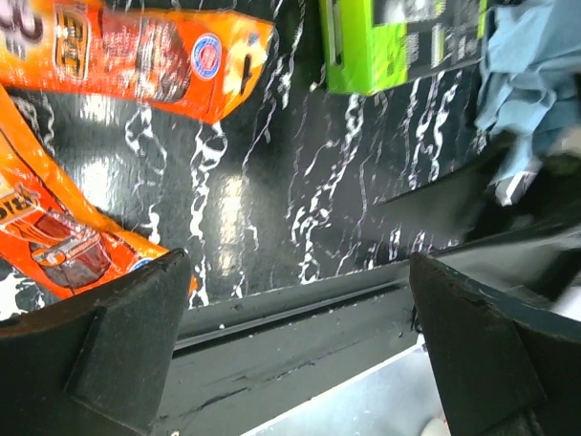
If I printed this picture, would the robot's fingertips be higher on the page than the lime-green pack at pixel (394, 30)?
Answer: No.
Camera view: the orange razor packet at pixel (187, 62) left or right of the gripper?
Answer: Left, I think.
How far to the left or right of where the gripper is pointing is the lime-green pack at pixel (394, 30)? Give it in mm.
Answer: Maybe 71 mm right.
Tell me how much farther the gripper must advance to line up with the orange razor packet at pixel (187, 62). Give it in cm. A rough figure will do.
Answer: It's 13 cm.
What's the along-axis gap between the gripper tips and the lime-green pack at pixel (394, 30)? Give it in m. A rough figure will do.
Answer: Looks like 0.22 m.
